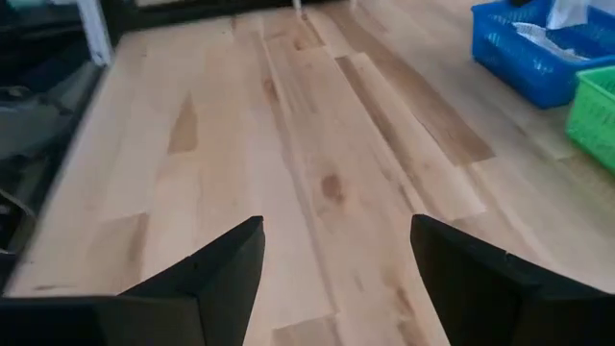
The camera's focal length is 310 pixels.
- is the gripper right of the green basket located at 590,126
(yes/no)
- No
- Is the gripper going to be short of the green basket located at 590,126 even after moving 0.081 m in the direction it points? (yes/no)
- Yes
